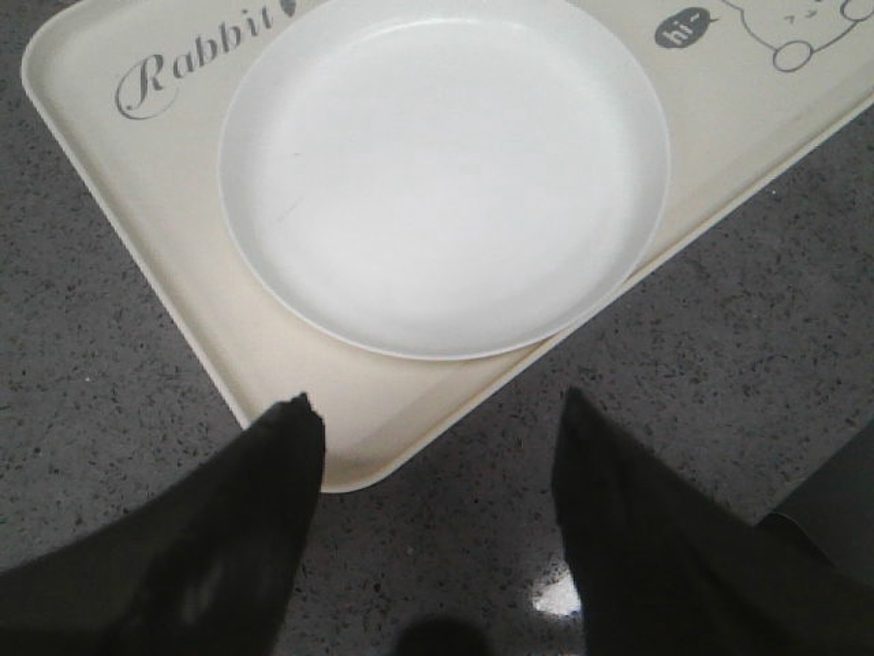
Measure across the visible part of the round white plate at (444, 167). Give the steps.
Real size: about 18.1 cm
Edge pixels: (220, 179), (667, 179)
Size in the image = 667 - 220 = 447 px
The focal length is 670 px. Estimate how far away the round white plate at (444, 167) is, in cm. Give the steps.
Distance from the camera = focal length * real size / size in the image = 670 * 18.1 / 447 = 27.1 cm
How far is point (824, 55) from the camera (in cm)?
30.7
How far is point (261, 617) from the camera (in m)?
0.09
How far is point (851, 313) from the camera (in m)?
0.26
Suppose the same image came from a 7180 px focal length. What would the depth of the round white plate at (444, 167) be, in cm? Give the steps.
Distance from the camera = focal length * real size / size in the image = 7180 * 18.1 / 447 = 290.7 cm
